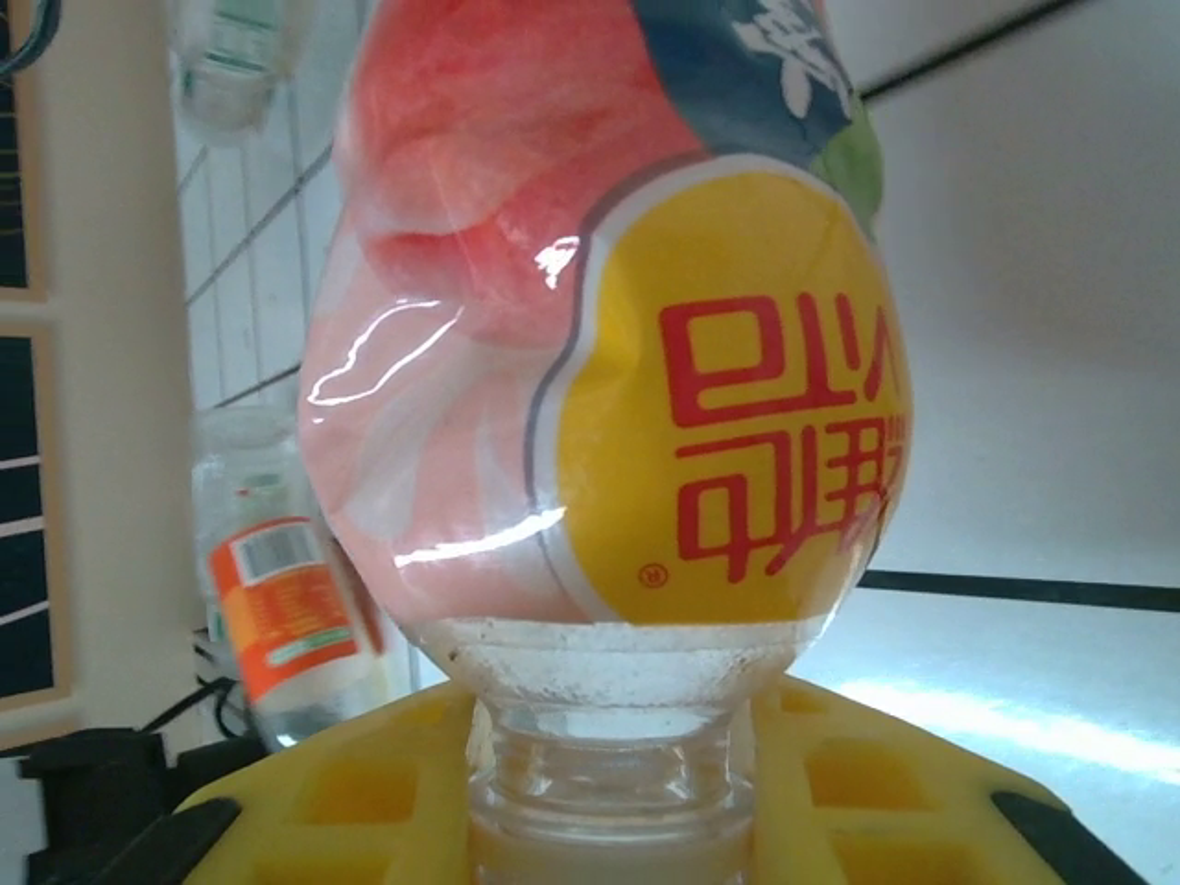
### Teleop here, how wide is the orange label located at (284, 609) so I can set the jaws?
5.2 cm

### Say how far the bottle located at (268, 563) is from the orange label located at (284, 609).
2.4 cm

